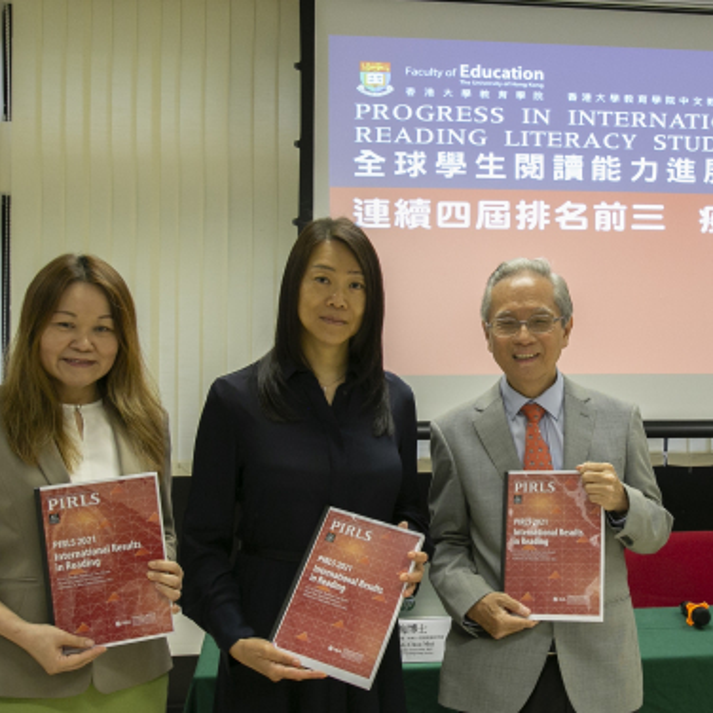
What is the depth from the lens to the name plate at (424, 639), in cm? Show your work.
Opposite edges: (398, 625), (450, 625)
Physical size across the line of sight: about 13.0 cm
Size in the image = 450 - 398 = 52 px
Focal length: about 760 px
Distance from the camera = focal length * physical size / size in the image = 760 * 13.0 / 52 = 190.0 cm
